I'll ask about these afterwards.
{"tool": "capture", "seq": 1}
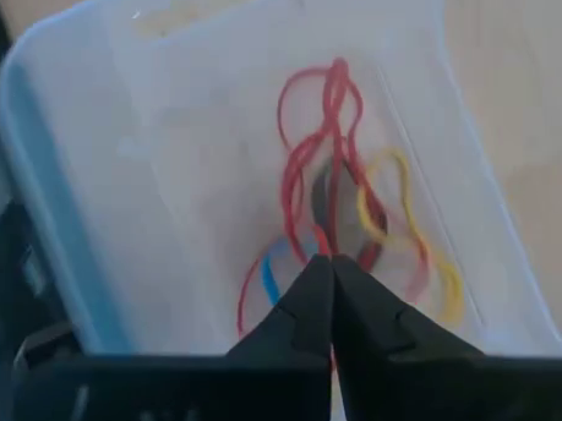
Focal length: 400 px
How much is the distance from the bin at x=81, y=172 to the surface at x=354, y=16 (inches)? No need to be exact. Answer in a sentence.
It's about 6 inches.
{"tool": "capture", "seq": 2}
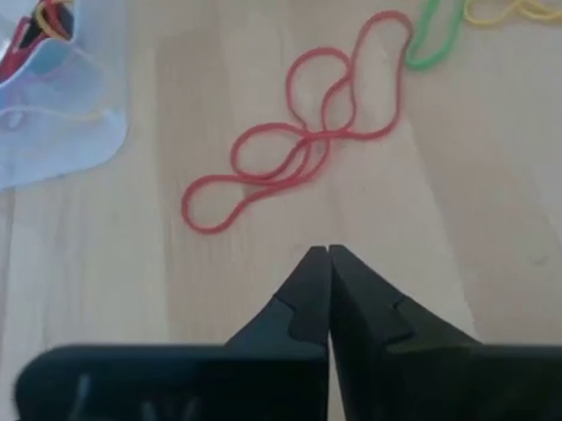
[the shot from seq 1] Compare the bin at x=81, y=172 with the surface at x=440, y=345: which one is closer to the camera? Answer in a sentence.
Pretty sure it's the surface at x=440, y=345.
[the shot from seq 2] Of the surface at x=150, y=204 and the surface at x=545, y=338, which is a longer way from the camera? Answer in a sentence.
I think the surface at x=150, y=204.
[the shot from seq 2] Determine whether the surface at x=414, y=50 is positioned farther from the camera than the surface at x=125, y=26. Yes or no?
No.
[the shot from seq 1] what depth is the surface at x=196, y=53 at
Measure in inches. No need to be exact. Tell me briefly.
7 inches or so.
